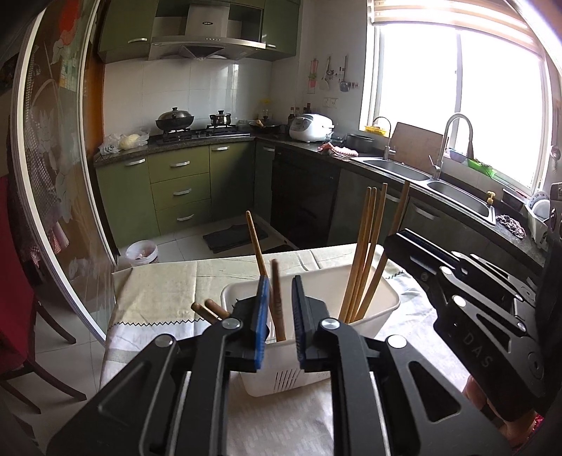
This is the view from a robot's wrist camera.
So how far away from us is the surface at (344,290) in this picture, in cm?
About 20.6 cm.
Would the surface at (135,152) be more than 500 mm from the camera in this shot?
Yes.
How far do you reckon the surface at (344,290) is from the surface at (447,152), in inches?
Close to 53.3 in.
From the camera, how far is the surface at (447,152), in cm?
About 97.0 cm from the camera.
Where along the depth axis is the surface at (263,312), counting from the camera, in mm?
I'd say 87 mm.
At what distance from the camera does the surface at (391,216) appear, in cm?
Depth: 87.7 cm.
